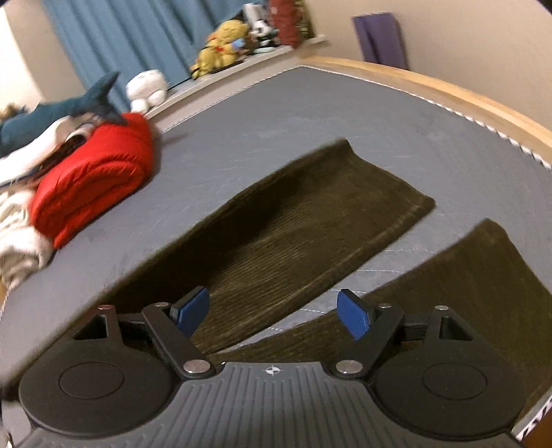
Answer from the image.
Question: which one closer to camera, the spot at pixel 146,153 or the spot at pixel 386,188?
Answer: the spot at pixel 386,188

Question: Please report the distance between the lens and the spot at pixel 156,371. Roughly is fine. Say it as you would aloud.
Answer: fifty-two millimetres

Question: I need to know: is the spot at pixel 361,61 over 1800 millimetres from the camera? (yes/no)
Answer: no

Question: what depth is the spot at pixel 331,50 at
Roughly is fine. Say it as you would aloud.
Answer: one thousand one hundred forty-seven millimetres

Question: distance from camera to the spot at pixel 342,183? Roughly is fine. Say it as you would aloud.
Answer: four hundred eighteen millimetres

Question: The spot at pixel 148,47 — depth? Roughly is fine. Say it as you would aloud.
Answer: one thousand three hundred thirty-seven millimetres

